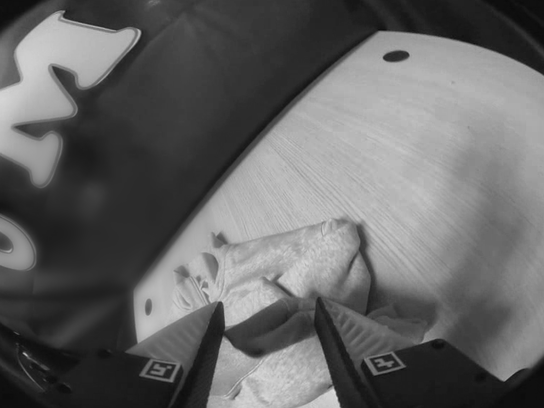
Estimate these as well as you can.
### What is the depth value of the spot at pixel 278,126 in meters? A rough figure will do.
0.44 metres

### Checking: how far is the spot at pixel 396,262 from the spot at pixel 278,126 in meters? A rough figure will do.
0.37 metres

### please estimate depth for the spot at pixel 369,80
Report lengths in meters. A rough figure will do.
0.32 metres

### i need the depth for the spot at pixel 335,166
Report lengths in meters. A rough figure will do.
0.30 metres

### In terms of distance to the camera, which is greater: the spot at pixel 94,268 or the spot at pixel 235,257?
the spot at pixel 94,268

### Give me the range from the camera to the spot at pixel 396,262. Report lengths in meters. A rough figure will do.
0.19 metres

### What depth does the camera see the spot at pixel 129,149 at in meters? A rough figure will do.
0.33 metres

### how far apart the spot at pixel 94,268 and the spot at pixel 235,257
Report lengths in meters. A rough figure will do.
0.46 metres

